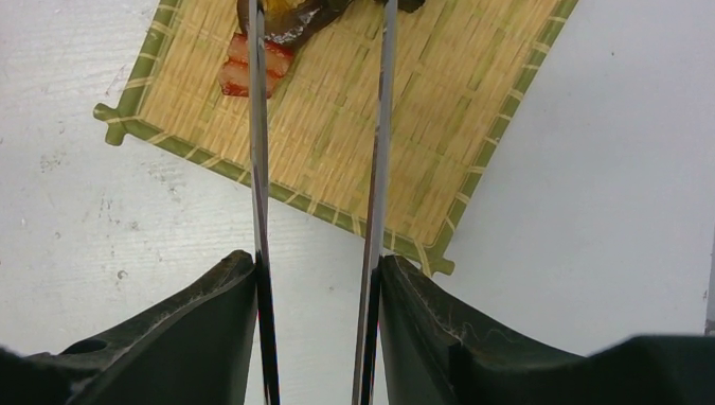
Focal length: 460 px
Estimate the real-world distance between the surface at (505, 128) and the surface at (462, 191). around 46 millimetres
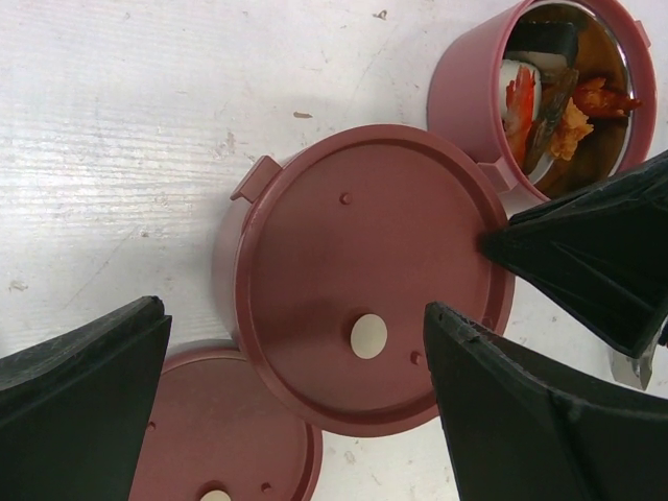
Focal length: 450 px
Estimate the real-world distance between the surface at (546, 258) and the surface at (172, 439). around 230 millimetres
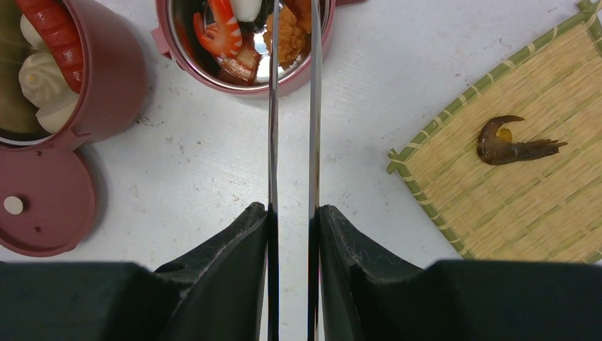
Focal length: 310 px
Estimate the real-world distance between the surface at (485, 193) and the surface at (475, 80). around 110 millimetres
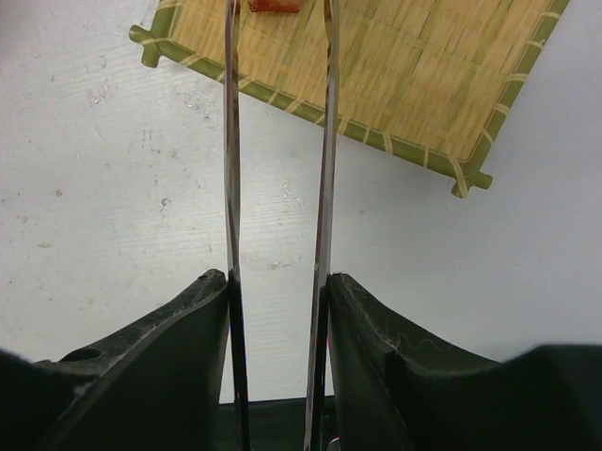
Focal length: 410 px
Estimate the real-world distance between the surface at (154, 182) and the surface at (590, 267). around 306 millimetres
